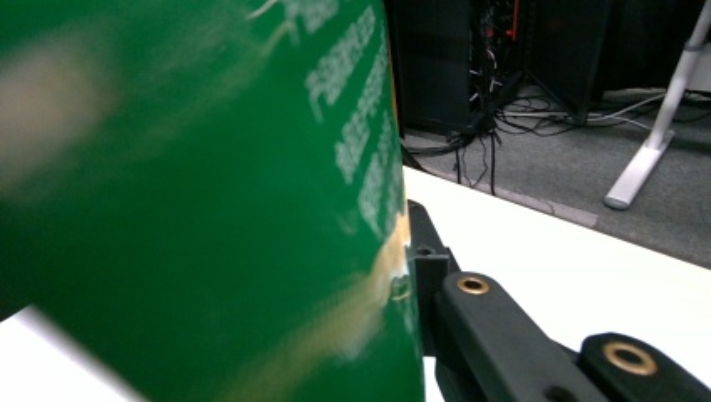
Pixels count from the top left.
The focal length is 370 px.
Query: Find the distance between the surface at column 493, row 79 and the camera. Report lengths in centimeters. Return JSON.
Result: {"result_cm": 171.0}
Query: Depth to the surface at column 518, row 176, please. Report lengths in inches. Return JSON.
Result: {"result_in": 55.5}
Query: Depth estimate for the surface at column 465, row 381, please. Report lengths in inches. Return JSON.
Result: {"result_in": 2.6}
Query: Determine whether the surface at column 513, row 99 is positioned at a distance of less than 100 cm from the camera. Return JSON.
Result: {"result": false}
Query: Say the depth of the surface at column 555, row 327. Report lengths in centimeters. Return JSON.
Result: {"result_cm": 26.2}
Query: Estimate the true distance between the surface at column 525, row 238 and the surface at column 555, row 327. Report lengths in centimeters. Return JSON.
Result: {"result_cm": 10.7}
